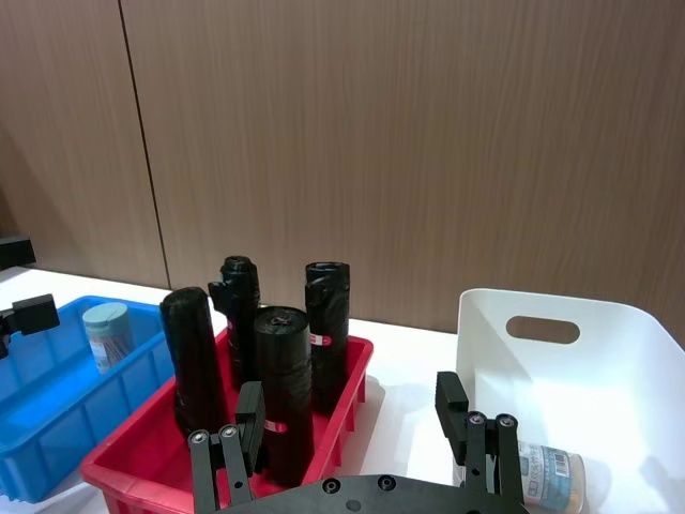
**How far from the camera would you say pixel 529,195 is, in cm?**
Somewhere near 51.6 centimeters.

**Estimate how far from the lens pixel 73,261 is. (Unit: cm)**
About 79.6 centimeters.

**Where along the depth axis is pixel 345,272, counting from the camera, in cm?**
Roughly 42.2 centimeters from the viewpoint.

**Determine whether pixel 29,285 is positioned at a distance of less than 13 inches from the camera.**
nope

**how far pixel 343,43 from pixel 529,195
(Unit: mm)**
That's roughly 298 millimeters.

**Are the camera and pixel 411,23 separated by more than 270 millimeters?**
yep

